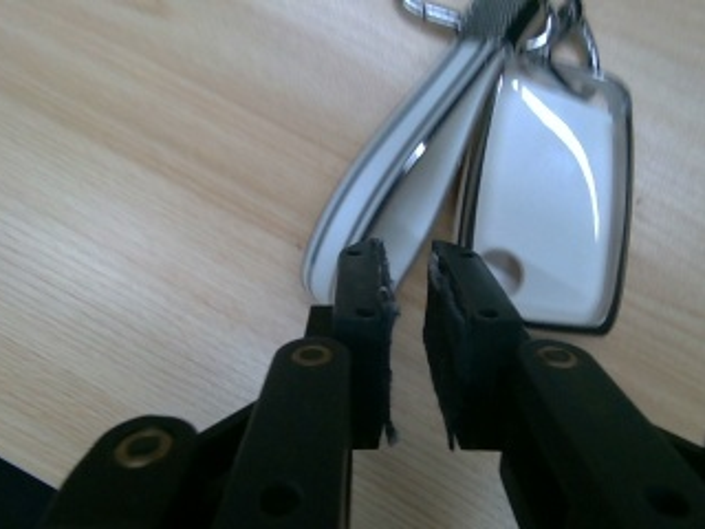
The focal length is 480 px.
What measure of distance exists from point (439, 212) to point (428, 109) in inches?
1.15

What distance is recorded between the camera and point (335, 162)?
0.131 m

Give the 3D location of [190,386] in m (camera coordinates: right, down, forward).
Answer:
(-0.045, 0.034, 0.134)

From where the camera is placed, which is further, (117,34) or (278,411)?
(117,34)

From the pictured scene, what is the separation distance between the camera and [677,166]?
131 mm

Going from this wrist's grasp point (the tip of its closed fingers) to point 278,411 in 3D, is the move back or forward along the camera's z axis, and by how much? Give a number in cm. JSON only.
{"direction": "back", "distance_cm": 5.1}

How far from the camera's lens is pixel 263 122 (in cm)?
13.2

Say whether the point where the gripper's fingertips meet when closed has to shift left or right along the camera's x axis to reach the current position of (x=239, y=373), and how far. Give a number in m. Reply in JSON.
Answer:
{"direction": "left", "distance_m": 0.043}

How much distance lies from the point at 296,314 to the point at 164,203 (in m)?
0.048

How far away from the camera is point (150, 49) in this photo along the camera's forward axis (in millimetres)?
134

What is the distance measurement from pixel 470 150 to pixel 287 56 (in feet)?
0.185

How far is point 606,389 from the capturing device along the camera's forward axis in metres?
0.063

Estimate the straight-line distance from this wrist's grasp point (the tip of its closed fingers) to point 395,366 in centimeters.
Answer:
3.5

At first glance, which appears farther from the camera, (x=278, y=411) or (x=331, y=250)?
(x=331, y=250)

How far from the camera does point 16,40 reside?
5.39 inches

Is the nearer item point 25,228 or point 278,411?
point 278,411

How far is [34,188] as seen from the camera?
0.137 metres

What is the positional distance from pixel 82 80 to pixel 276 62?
55 mm

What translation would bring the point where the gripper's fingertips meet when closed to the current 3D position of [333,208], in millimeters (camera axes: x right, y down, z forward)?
(-17, -22, 17)

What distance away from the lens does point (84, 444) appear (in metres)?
0.137

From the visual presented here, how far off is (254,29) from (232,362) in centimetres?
9.2

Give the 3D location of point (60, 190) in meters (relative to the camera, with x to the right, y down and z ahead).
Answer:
(-0.082, -0.021, 0.137)

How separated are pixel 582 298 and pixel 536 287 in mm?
13

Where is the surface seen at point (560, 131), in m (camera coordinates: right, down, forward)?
(0.056, -0.036, 0.126)

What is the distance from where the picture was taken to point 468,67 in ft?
0.410
